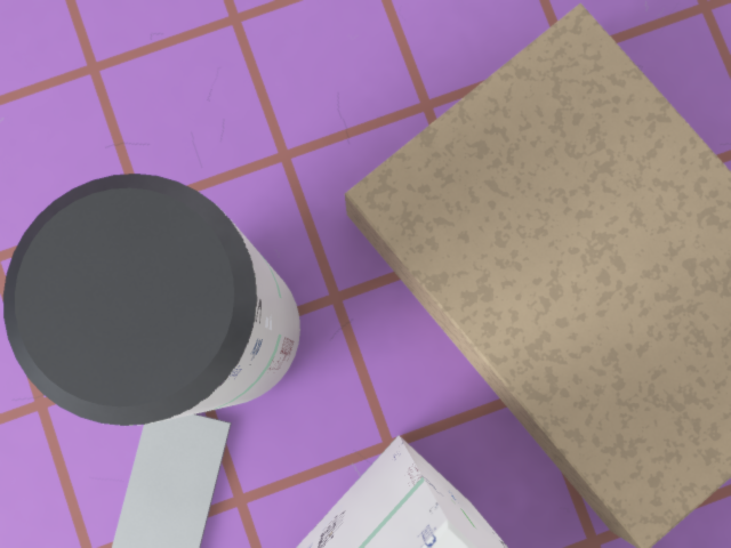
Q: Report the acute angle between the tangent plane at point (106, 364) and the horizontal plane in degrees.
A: 0
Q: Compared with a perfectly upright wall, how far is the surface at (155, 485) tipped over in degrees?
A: 90
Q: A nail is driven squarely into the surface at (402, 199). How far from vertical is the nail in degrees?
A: 0
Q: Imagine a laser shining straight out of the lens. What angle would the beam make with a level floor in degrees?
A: 83
